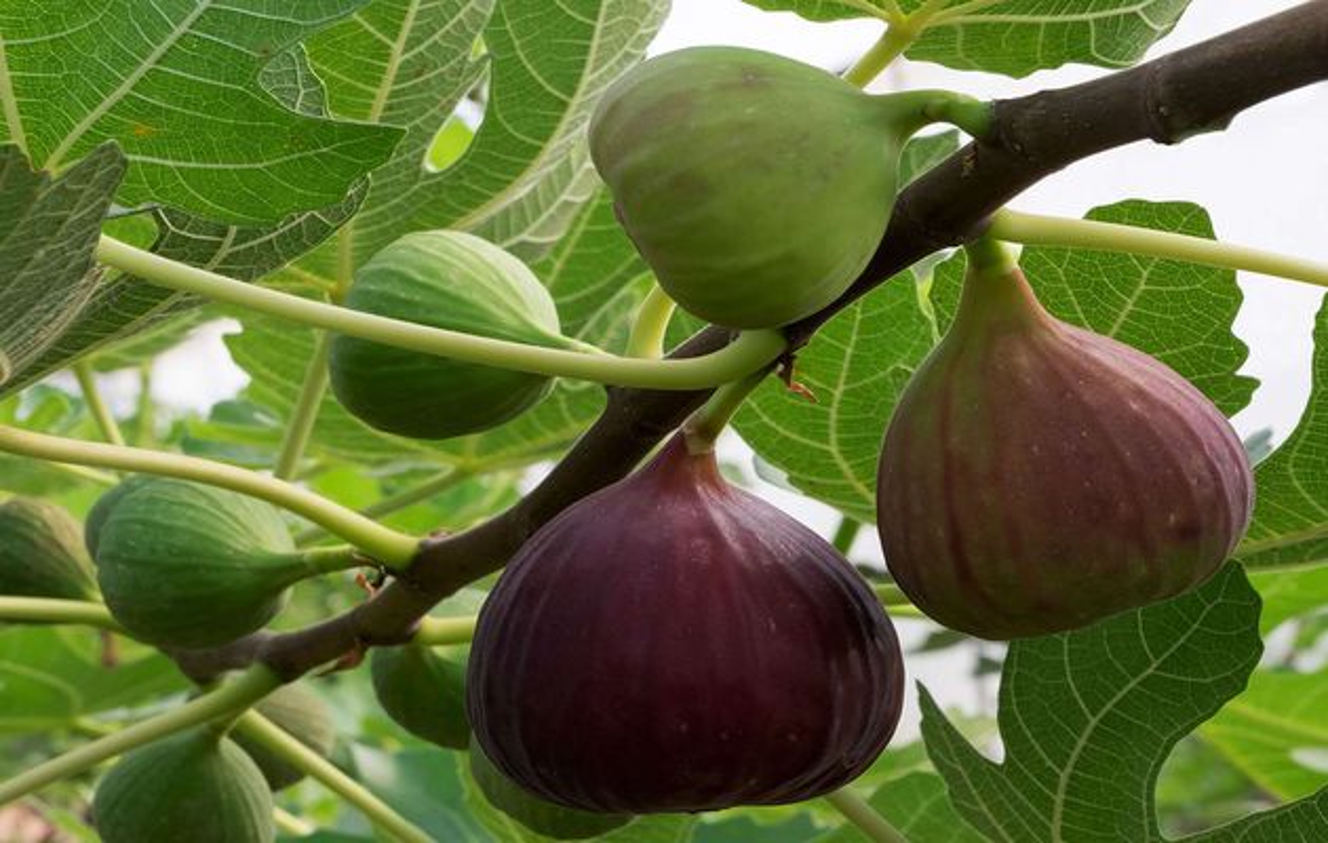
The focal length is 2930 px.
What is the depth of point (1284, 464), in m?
0.428
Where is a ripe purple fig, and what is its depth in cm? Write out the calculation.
Pixel: (679, 652)
Edges: (473, 648), (899, 660)
Size in pixels = sqrt((899 - 473)^2 + (660 - 648)^2) = 426 px
Real size ≈ 5.1 cm
Distance = focal length * real size / size in pixels = 2930 * 5.1 / 426 = 35.1 cm
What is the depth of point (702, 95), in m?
0.321
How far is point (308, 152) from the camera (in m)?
0.371
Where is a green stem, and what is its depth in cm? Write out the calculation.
Pixel: (458, 344)
Edges: (98, 256), (774, 357)
Size in pixels = sqrt((774 - 98)^2 + (357 - 256)^2) = 684 px
Real size ≈ 8.4 cm
Distance = focal length * real size / size in pixels = 2930 * 8.4 / 684 = 36.0 cm
